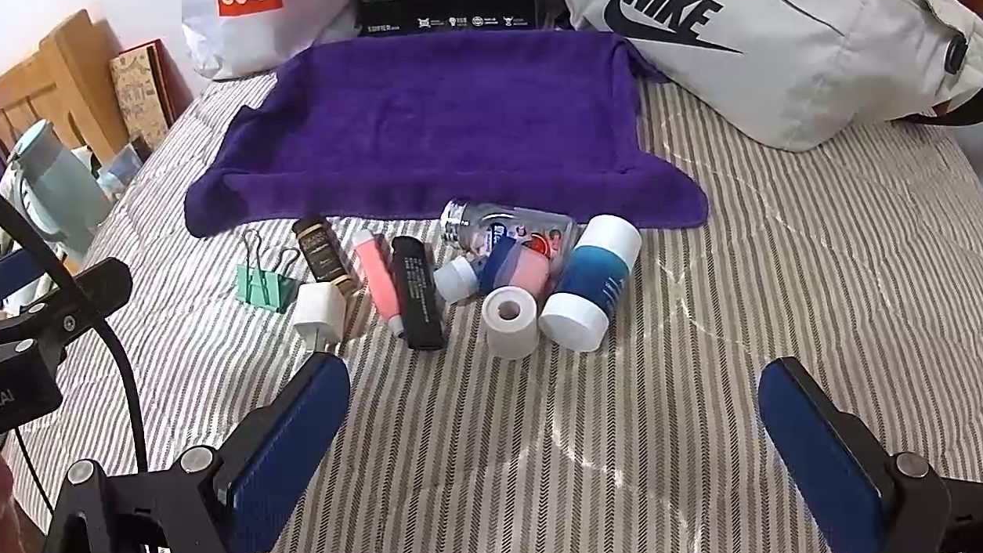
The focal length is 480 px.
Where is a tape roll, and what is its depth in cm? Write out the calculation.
Location: (511, 323)
Opposite edges: (507, 286), (512, 359)
Apparent size = sqrt((512 - 507)**2 + (359 - 286)**2) = 73 px
True size ~ 4.0 cm
Distance = focal length * true size / apparent size = 480 * 4.0 / 73 = 26.3 cm
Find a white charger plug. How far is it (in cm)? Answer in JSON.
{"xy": [320, 310], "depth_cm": 25.1}
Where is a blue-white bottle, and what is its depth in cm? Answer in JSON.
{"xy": [593, 287], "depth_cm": 25.4}
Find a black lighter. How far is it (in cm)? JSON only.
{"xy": [417, 290], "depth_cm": 27.6}
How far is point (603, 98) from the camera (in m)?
0.409
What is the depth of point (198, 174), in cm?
37.9
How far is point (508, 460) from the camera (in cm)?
21.9
